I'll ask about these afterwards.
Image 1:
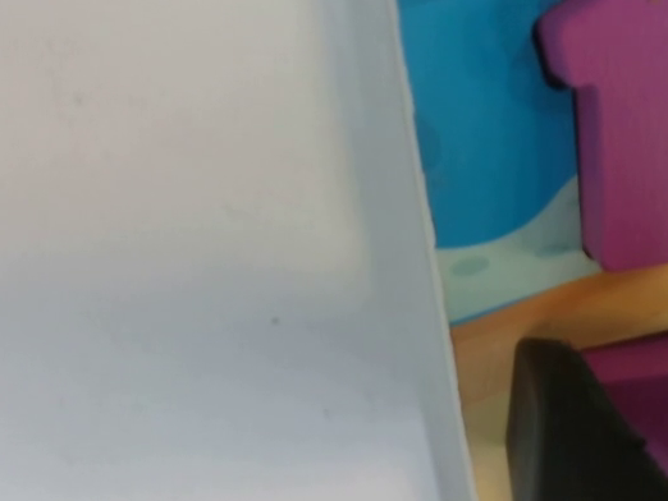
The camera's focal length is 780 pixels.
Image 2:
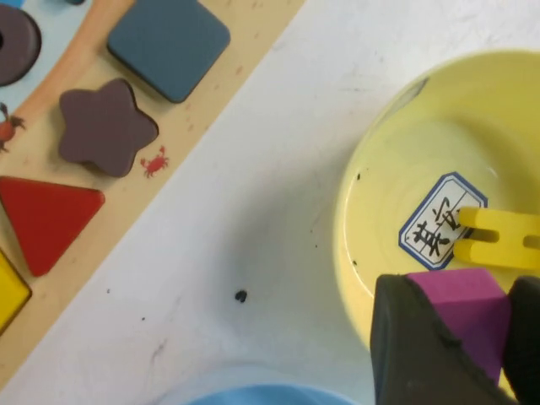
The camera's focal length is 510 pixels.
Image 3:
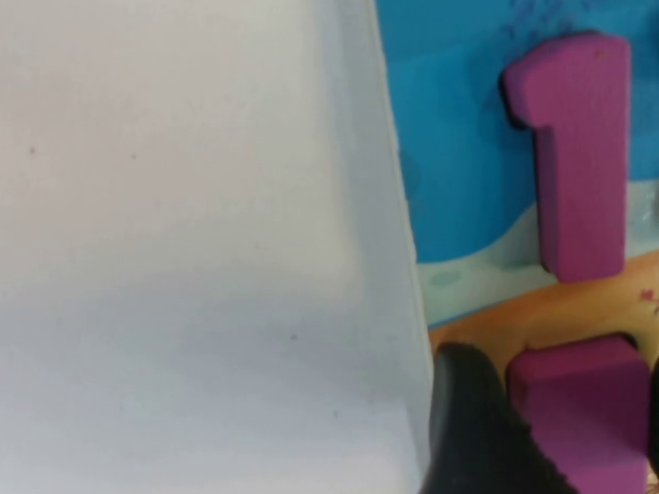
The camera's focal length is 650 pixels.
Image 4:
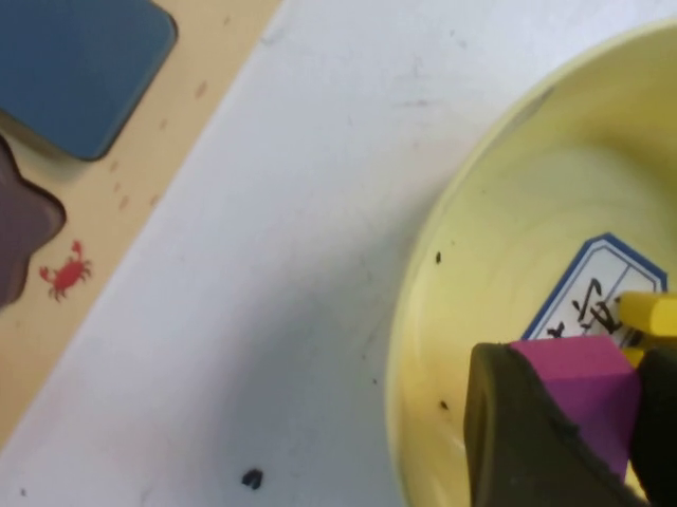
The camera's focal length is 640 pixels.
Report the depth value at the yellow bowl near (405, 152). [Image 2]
22.0 cm
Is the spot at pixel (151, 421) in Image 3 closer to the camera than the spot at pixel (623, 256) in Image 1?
No
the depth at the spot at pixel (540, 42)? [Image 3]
9.7 cm
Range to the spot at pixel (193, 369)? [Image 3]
12.5 cm
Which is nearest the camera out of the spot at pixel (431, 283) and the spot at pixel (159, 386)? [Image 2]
The spot at pixel (431, 283)
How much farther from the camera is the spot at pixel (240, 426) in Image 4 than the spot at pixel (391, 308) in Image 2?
7.0 cm
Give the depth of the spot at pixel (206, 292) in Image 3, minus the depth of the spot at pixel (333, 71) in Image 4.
-4.3 cm
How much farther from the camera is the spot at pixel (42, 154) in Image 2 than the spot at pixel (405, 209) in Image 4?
4.4 cm
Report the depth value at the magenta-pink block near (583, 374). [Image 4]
10.8 cm
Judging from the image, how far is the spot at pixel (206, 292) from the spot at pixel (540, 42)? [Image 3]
6.9 cm
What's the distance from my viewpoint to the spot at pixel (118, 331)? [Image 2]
21.6 cm
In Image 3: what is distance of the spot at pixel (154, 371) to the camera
12.5 cm
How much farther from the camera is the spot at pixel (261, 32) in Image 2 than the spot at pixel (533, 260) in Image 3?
10.8 cm
